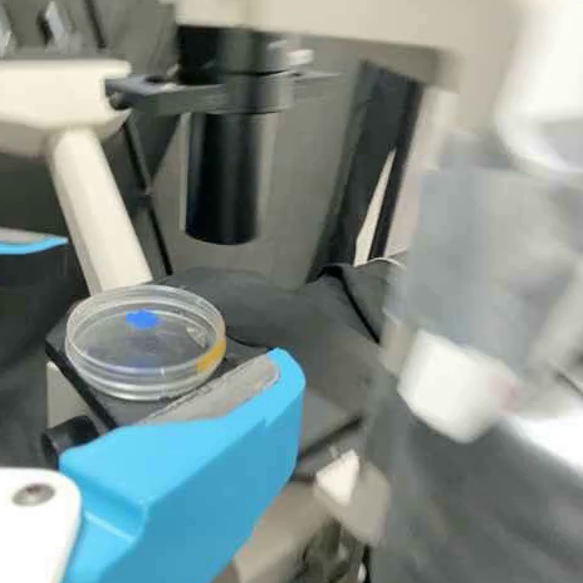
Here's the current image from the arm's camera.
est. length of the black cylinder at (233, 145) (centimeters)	6.4
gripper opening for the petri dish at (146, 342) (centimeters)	8.8
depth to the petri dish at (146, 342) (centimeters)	30.5
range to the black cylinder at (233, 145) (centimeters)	26.7
